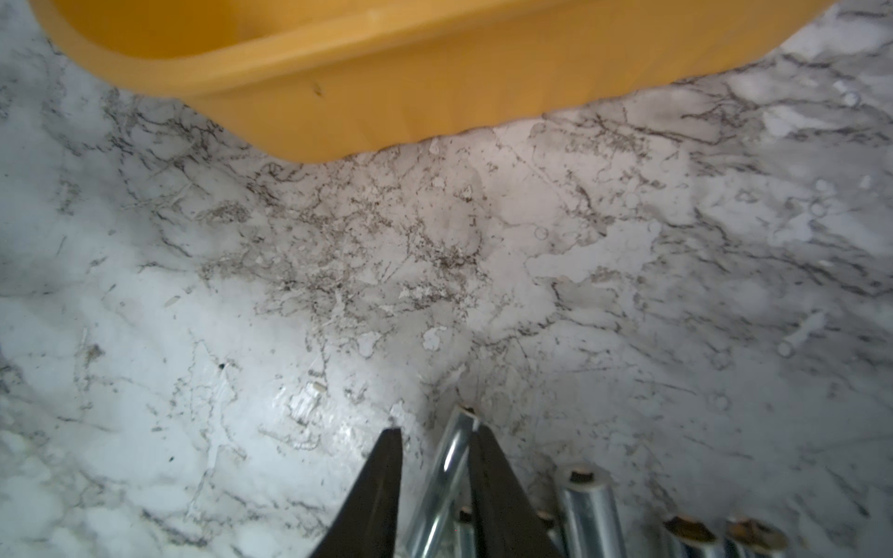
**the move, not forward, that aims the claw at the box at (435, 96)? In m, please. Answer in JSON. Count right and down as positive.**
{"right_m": -0.001, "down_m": -0.089}

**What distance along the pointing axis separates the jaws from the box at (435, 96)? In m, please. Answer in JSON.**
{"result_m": 0.042}

